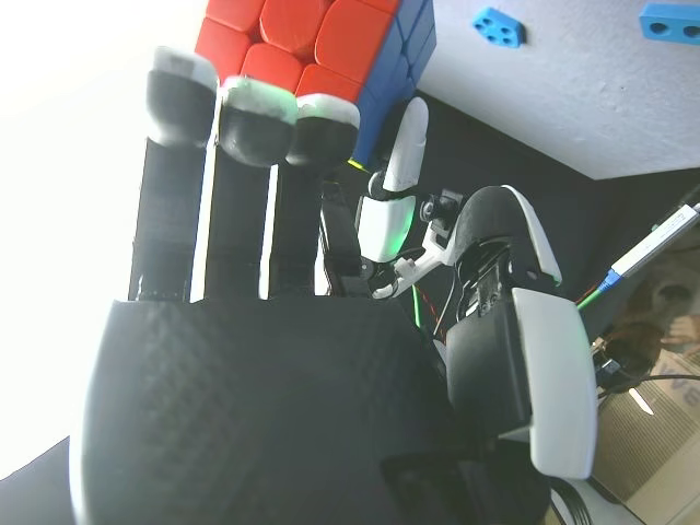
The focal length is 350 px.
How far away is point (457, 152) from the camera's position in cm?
71.5

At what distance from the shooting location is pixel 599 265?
75.5 centimetres

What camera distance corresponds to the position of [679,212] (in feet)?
1.09

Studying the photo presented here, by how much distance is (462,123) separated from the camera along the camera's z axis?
696 mm

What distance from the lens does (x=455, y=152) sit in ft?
2.35

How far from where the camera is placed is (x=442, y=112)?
0.70 m

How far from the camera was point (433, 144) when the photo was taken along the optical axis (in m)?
0.72

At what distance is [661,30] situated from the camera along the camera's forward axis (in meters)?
0.21
